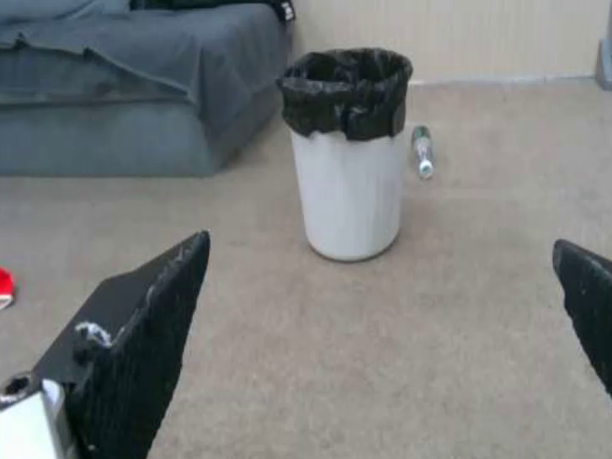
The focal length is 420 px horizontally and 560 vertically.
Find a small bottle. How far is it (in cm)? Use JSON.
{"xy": [423, 140], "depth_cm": 107.4}
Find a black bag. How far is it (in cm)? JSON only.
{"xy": [349, 92], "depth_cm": 65.3}
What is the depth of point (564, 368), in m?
0.567
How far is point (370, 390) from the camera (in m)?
0.568
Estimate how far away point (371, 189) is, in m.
0.742
